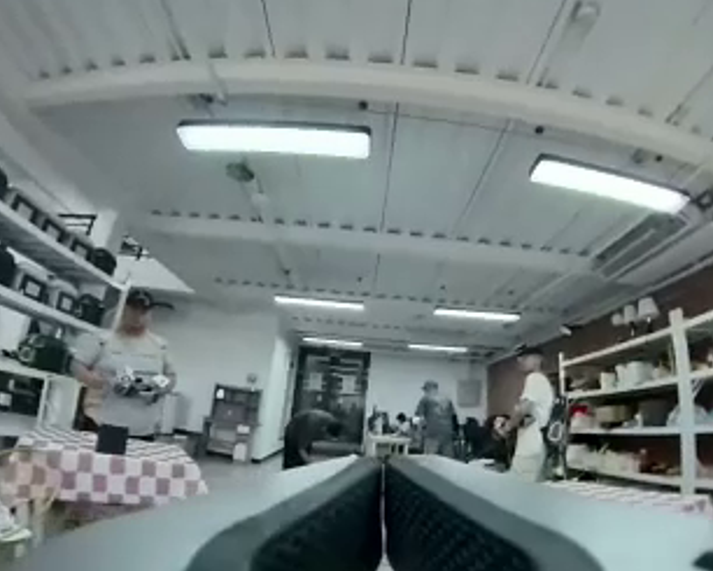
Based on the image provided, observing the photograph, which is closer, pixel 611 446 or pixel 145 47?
pixel 145 47

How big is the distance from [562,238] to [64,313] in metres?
4.44

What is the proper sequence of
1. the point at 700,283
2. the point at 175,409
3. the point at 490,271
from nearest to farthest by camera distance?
1. the point at 700,283
2. the point at 490,271
3. the point at 175,409

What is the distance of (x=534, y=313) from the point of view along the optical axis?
4.65 meters

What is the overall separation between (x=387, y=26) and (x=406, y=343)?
421.4cm

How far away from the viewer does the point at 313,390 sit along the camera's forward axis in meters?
5.30

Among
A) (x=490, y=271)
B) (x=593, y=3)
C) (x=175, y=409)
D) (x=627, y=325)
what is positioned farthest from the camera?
(x=175, y=409)

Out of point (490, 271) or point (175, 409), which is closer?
point (490, 271)

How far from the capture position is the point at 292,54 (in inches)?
68.97

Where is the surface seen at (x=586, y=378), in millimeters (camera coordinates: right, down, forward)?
(2893, 1200, 3864)

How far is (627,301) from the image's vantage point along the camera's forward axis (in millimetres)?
3592

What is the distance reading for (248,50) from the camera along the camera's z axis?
68.35 inches

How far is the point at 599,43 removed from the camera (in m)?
1.35

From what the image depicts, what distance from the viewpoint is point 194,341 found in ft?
17.96

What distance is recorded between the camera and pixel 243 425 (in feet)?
17.44

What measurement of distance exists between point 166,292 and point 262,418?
252.1 cm

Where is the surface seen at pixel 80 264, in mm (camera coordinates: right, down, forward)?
(-2083, -151, 2288)

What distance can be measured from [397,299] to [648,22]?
13.325ft

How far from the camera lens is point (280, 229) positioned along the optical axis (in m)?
3.61

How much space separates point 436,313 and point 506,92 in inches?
131.80

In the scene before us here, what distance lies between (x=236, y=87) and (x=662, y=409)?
416.7 centimetres

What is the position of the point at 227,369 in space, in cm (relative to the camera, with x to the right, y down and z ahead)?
(-206.1, 133.5, 537.4)

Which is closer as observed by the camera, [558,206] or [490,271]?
[558,206]
